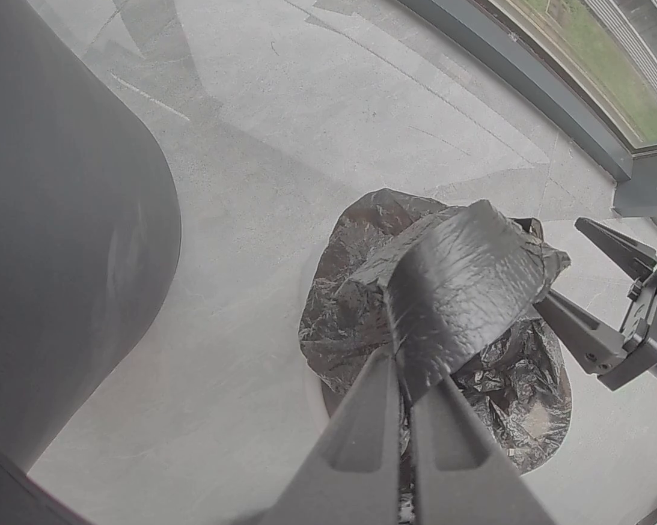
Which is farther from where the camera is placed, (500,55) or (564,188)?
(564,188)

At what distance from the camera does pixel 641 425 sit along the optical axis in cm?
74.7

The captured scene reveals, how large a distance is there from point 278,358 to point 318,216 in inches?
7.86

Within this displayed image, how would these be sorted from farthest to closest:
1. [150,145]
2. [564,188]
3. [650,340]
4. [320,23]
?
[564,188] > [320,23] > [150,145] > [650,340]

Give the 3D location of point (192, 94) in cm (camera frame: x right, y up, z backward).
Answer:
(-18.8, 20.6, -36.3)

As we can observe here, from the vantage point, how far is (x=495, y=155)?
46.3 centimetres

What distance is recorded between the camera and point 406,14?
0.395 metres

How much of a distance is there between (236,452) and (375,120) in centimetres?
52.7

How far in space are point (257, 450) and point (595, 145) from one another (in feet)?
2.766

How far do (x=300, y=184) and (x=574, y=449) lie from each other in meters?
0.945

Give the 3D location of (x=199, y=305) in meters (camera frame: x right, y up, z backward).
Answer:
(-0.166, -0.058, -0.407)

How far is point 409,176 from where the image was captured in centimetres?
43.8

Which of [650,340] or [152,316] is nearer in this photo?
[650,340]

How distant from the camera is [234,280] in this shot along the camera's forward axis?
1.350 feet

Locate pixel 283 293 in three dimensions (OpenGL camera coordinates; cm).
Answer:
(-5.9, -4.1, -42.6)

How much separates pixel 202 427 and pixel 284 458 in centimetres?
12.6

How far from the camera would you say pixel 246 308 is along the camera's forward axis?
1.376ft

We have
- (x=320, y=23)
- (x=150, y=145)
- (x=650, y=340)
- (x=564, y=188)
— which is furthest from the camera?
(x=564, y=188)

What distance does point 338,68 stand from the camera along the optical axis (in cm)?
39.2

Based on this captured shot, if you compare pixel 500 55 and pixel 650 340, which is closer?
pixel 650 340

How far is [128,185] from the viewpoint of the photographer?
0.230 meters

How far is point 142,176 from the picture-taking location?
249mm

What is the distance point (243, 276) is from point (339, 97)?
10.87 inches
